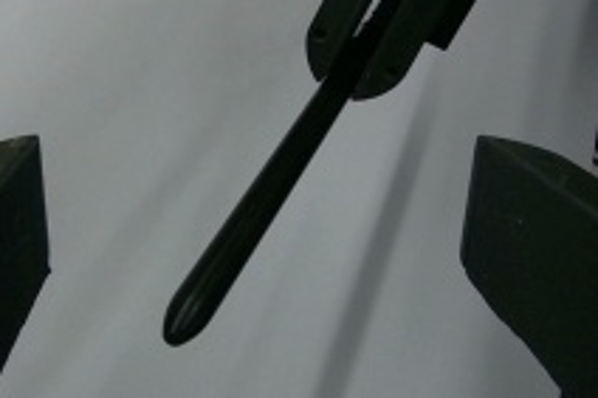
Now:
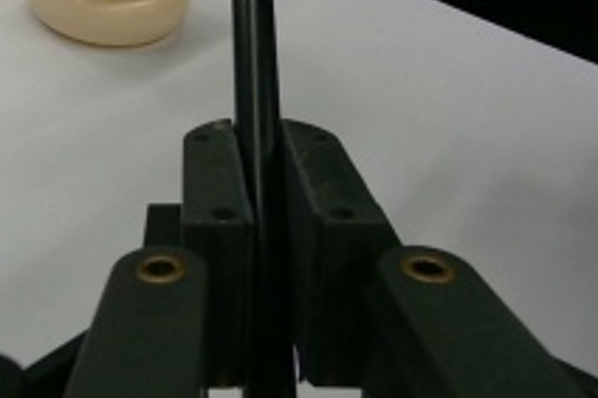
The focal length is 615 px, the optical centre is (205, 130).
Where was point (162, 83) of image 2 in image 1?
out of view
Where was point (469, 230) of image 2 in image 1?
out of view
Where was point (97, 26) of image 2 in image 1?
out of view
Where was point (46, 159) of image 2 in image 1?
out of view
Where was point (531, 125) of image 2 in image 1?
out of view
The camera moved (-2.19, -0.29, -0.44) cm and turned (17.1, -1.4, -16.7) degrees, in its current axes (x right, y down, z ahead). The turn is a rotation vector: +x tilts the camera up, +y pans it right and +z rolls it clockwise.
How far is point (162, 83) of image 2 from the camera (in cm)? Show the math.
Same point in image 1: out of view, so can't triangulate
Depth ≈ 35.2 cm
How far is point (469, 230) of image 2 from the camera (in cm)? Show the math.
Same point in image 1: out of view, so can't triangulate
Depth ≈ 30.1 cm
